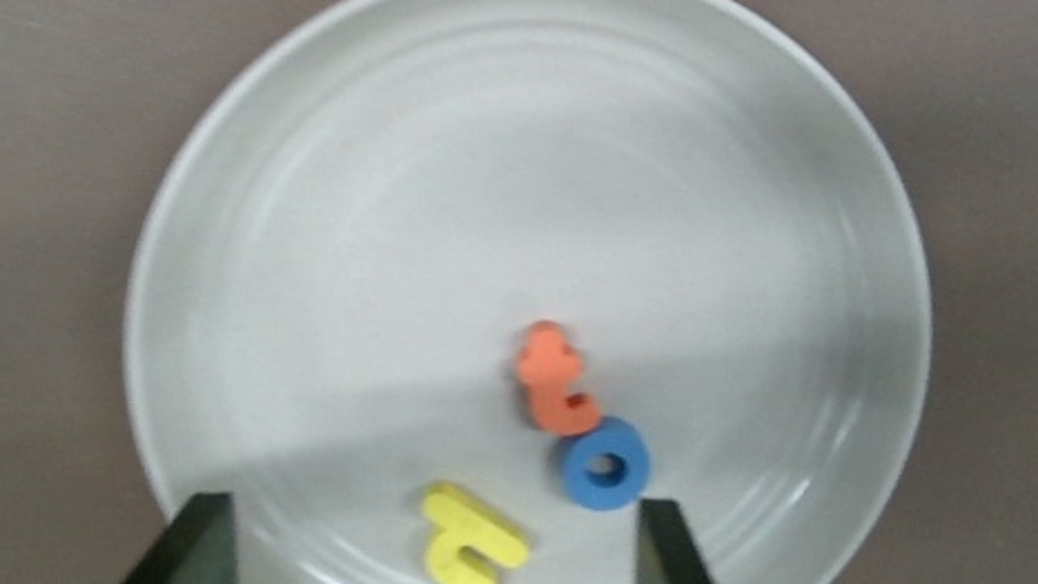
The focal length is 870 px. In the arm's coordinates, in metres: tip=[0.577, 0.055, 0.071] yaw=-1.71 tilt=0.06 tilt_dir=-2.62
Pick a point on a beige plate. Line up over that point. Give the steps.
Beige plate: at (448, 195)
Going straight down, the gripper lands at: (445, 396)
Gap right in the picture ≈ 0.002 m
Gap up in the picture ≈ 0.056 m
Picture right, in the arm's axes = (cos(yaw), sin(yaw)) = (cos(-1.71), sin(-1.71)) = (-0.139, -0.990)
Picture up, in the arm's axes = (-sin(yaw), cos(yaw)) = (0.990, -0.139)
Move = gap right · picture right + gap up · picture up = 0.002 · (-0.139, -0.990) + 0.056 · (0.990, -0.139) = (0.055, -0.010) m
Goal = tip + move = (0.577, 0.055) + (0.055, -0.010) = (0.632, 0.045) m
Distance to move = √(0.055² + (-0.010)²) = 0.056 m
Lined up already (within 0.02 m)? 0.056 ≥ 0.02, so no
